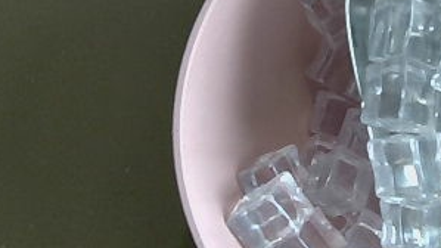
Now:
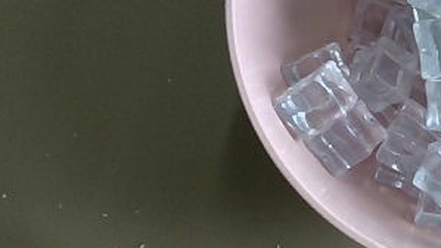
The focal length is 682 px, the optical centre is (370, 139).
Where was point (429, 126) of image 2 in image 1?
[384, 244]
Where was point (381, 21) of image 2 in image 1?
[340, 120]
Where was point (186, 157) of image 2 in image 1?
out of view
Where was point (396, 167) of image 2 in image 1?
out of view
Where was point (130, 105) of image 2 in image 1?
[88, 195]
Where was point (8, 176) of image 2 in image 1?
out of view
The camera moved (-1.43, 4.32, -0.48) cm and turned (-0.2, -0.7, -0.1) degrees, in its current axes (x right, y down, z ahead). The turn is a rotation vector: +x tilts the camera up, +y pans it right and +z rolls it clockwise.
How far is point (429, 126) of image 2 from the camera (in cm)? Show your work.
Match in image 1: (384, 244)
Lens distortion: small
Corrected for the turn = (384, 244) rotated by (0.2, 0.7, 0.1) degrees = (392, 242)
Parallax in y = 242 − 126 = 116 px
Pixels from centre = 242 − 139 = 103 px
Depth = (focal length × move down − pixels from centre × move ahead) / parallax = (682 × 4.32 − 103 × (-0.48)) / 116 = (2946.24 − (-49.44)) / 116 = 2995.68 / 116 = 25.8 cm
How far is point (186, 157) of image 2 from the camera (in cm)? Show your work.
Match in image 1: out of view, so can't triangulate
Estimated depth ≈ 34.1 cm
